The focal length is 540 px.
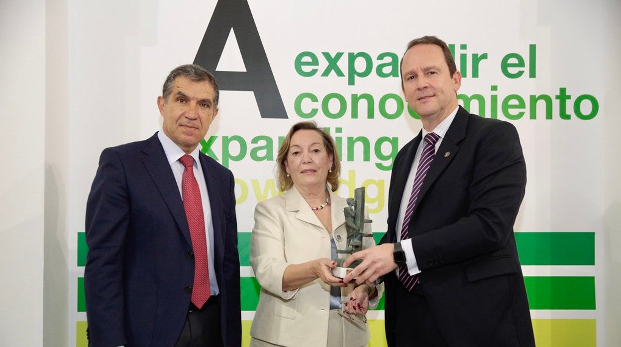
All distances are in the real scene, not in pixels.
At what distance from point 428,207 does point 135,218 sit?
131 centimetres

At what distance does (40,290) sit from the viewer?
3.46 m

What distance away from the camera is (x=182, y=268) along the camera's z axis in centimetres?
247

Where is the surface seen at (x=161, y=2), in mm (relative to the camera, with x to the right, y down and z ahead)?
(-1118, -1287, 4094)

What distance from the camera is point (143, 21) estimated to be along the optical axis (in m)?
4.09

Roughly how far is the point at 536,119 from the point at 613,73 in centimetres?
70

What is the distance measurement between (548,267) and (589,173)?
0.80 m

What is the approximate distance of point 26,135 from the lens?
3.51m

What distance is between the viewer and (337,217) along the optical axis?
122 inches

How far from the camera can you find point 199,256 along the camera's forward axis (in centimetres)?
256

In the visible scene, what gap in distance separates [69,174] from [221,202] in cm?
179

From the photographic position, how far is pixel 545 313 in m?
4.22

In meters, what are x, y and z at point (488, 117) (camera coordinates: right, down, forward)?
(1.41, -0.45, 4.30)

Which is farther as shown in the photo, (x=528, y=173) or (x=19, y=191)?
(x=528, y=173)

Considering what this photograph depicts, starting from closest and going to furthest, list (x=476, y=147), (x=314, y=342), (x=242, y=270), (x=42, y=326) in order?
(x=476, y=147) → (x=314, y=342) → (x=42, y=326) → (x=242, y=270)

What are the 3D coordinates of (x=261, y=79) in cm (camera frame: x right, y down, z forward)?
(-37, -71, 414)

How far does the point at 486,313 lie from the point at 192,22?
303 centimetres

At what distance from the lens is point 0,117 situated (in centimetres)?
347

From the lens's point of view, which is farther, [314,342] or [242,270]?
[242,270]

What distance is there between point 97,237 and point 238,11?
92.9 inches

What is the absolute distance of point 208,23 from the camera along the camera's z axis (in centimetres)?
411

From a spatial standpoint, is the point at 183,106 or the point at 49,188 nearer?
the point at 183,106

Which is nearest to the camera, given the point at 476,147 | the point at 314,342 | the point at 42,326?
the point at 476,147
